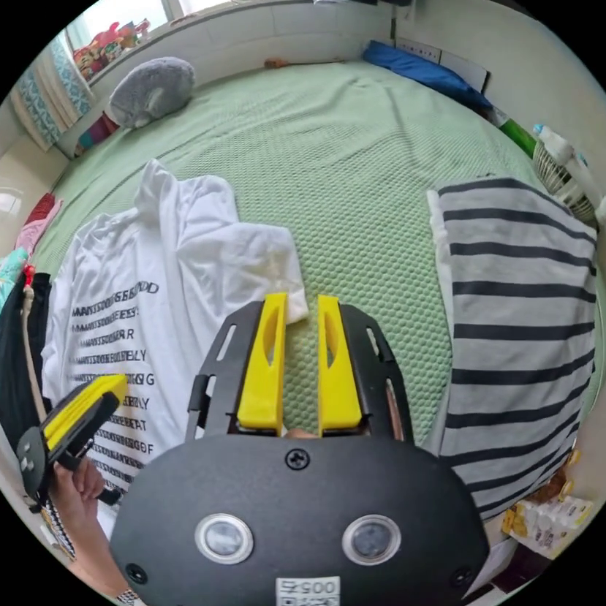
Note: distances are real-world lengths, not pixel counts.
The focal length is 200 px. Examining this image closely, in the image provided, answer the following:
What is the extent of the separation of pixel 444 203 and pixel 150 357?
0.31 meters

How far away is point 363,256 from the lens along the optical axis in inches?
6.75

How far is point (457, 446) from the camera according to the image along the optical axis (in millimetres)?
102

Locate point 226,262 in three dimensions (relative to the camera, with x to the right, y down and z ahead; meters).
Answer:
(-0.064, -0.033, 0.160)

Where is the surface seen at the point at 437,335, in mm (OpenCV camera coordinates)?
(111, 26, 145)

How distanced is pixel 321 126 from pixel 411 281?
0.29m

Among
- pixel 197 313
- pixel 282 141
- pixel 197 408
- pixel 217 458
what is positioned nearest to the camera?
pixel 217 458

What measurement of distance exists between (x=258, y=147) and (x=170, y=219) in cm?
17.2

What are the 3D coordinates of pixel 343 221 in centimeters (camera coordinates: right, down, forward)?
(3.9, -7.8, 18.4)

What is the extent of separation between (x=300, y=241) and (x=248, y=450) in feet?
0.55

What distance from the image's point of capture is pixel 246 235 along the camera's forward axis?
160 millimetres

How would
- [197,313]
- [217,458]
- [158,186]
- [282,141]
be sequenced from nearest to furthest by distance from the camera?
[217,458] → [197,313] → [158,186] → [282,141]

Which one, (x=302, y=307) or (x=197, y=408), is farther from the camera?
(x=302, y=307)

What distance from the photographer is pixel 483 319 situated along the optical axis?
114 mm

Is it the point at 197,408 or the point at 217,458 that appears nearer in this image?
the point at 217,458

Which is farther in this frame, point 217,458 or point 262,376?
point 262,376

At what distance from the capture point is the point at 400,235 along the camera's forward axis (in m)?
0.17

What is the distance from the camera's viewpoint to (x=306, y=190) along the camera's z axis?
20.4 cm

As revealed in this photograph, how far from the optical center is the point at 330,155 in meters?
0.22

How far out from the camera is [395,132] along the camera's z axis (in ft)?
0.79

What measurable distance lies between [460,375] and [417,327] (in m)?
0.05

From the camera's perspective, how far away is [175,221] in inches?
7.62

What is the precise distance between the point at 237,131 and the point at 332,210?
267 mm
